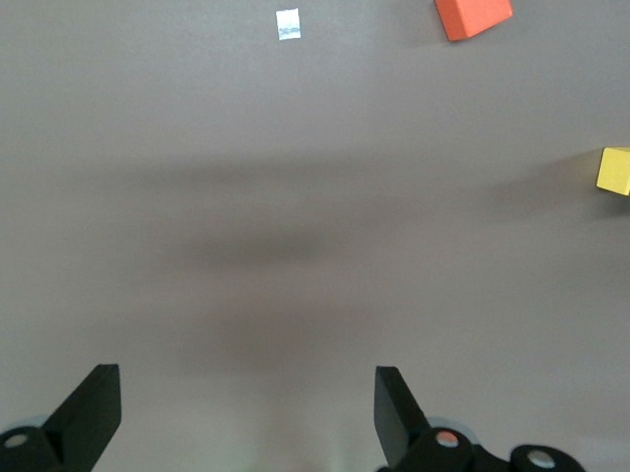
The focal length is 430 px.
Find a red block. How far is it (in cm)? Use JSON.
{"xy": [477, 6], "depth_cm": 42.8}
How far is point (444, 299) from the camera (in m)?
0.575
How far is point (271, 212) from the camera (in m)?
0.532
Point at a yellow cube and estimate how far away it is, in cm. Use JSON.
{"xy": [613, 176], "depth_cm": 51.3}
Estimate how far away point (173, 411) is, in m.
0.611
